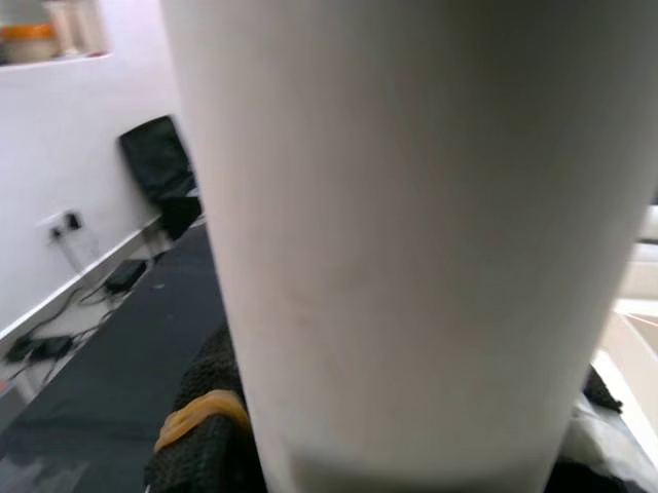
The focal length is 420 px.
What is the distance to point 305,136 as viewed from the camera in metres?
0.040

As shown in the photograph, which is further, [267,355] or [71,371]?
[71,371]

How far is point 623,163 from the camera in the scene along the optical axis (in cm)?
4.1

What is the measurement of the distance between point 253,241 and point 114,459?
291 mm

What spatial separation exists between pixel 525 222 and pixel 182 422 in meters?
0.059

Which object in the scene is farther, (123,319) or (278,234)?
(123,319)

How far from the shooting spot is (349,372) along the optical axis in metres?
0.052

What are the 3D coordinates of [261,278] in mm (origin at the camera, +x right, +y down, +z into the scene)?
(-8, 5, 50)

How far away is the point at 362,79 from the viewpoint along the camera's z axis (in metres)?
0.037

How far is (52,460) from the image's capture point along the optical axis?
267mm

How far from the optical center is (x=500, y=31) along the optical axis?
3.4cm

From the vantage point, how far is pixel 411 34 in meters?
0.035

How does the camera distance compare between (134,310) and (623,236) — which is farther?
(134,310)

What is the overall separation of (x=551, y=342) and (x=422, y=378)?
0.016 metres

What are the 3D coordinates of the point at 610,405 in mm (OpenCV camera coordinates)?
(43, 26, 65)

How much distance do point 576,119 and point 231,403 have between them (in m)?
0.061

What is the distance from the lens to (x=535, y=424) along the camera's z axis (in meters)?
0.057

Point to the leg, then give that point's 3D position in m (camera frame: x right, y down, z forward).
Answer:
[411,236], at (0.008, 0.000, 0.042)
